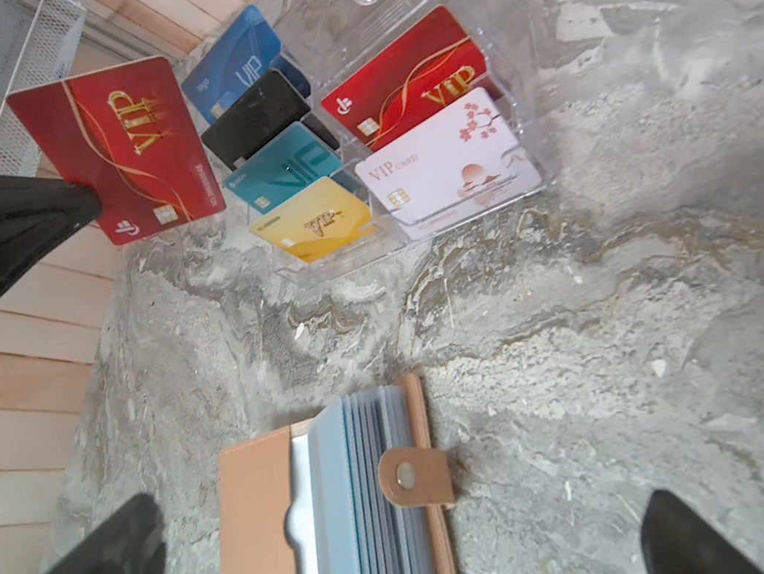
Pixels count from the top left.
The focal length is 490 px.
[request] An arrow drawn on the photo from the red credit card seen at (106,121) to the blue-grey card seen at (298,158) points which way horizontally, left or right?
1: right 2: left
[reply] 1
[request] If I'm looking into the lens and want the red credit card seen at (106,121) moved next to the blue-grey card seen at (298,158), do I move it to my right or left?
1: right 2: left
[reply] 2
